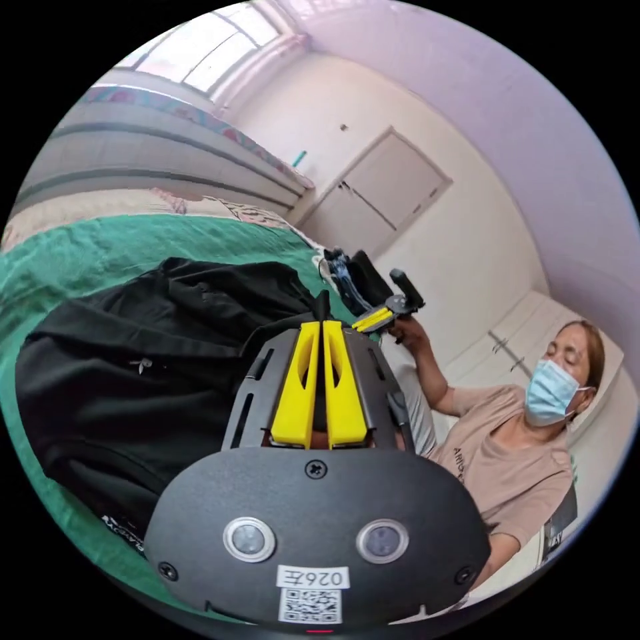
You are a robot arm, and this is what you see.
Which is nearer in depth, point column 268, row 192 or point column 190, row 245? point column 190, row 245
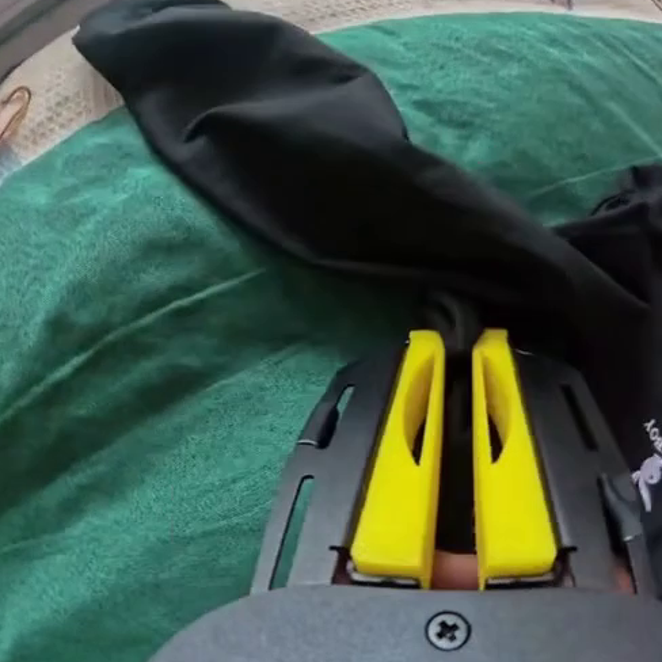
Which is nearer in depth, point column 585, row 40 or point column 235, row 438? point column 235, row 438
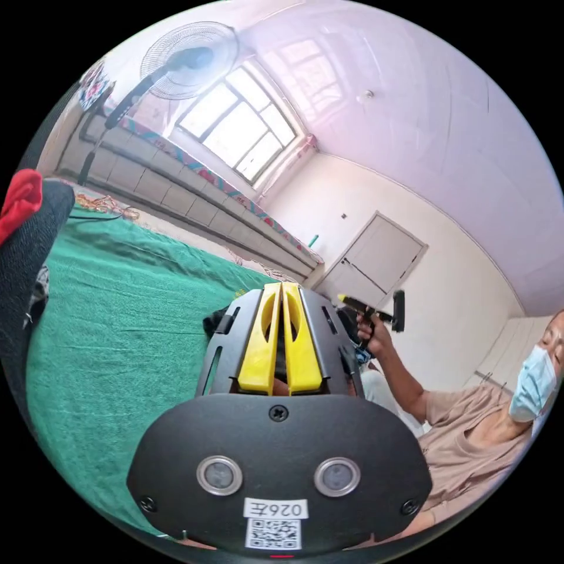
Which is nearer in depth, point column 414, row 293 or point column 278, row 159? point column 414, row 293
